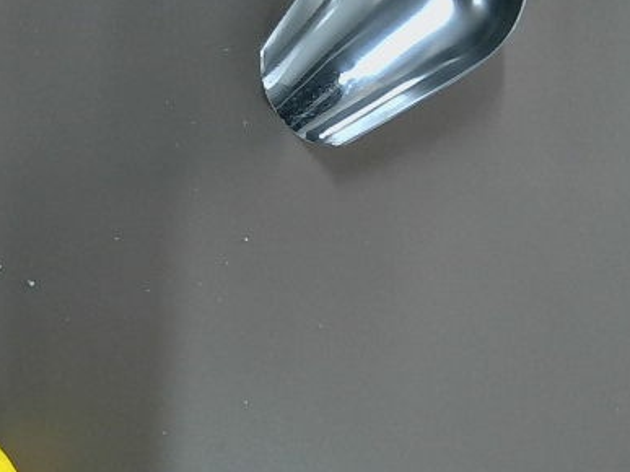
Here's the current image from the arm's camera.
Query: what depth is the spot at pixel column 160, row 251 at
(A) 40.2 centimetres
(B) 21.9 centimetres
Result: A
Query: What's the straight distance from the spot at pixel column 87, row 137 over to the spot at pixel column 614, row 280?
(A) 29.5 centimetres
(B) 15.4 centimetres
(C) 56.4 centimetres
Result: A
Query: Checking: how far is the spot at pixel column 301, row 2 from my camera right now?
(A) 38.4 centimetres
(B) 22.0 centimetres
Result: A
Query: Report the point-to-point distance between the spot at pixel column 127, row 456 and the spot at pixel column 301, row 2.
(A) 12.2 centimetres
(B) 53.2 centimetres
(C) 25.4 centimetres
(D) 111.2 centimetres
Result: C
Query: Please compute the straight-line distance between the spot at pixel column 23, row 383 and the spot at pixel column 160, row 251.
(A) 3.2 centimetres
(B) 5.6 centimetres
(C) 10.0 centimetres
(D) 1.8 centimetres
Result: C
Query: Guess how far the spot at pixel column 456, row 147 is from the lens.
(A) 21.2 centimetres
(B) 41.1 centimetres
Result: B
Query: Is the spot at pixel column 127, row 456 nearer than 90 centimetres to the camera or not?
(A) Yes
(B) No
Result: A
